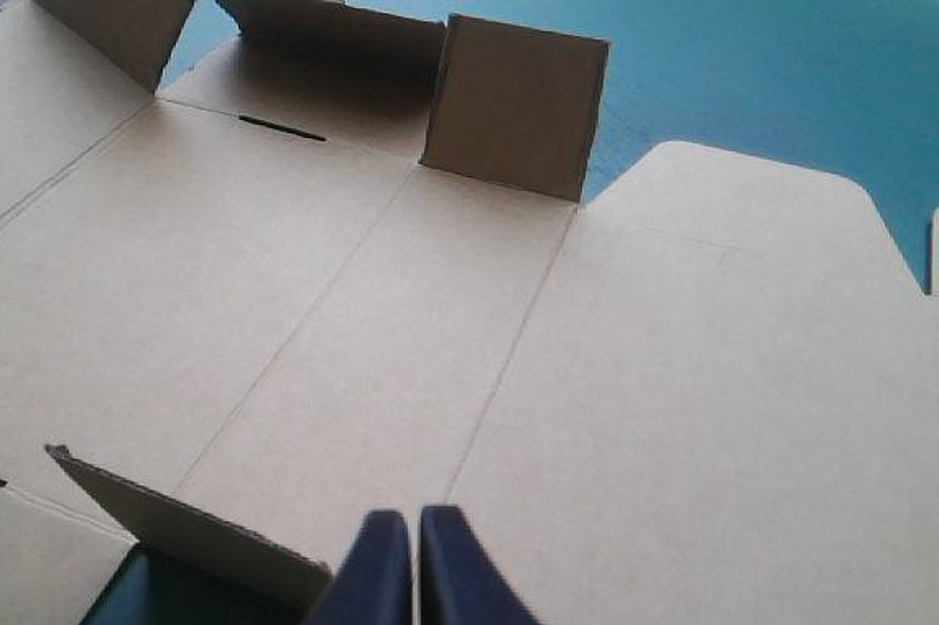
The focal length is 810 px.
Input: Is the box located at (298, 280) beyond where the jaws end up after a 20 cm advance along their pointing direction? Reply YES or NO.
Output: YES
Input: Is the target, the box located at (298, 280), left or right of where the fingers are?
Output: Left
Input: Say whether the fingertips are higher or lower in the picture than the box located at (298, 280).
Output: Lower
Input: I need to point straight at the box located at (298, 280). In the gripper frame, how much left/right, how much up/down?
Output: Left 5.4 cm, down 3.8 cm
